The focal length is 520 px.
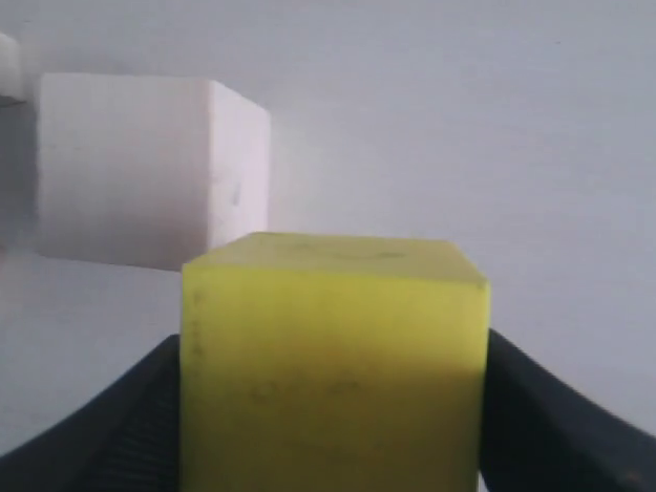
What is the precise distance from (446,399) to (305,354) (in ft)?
0.085

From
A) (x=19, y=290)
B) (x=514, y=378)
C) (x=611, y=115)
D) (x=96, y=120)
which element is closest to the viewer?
(x=514, y=378)

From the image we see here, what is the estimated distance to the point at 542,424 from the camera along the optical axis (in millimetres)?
78

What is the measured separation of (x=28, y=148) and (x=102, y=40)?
3.16 inches

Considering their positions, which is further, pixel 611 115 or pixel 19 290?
pixel 19 290

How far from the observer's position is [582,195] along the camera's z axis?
256mm

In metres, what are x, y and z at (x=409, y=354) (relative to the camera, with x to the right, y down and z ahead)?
(0.014, 0.019, 0.092)

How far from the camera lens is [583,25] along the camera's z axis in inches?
9.73

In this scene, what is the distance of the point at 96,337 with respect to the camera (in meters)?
0.318

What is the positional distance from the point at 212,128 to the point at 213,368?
0.136 metres

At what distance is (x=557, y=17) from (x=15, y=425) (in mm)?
395

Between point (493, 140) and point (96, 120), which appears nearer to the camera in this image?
point (96, 120)

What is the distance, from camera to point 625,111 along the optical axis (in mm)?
248

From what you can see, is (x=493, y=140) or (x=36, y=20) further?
(x=36, y=20)

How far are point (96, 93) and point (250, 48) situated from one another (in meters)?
0.096

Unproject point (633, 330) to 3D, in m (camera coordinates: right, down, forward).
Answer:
(0.149, 0.041, 0.259)

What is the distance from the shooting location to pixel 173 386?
0.319 ft

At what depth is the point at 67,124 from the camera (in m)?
0.216

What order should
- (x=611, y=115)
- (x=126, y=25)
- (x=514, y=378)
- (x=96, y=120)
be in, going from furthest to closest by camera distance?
(x=126, y=25) > (x=611, y=115) > (x=96, y=120) > (x=514, y=378)

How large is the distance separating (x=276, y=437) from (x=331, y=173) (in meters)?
0.214

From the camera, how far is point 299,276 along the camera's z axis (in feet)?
0.297

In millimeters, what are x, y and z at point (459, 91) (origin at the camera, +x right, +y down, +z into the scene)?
(66, -78, 261)

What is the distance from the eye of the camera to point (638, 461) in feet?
0.214
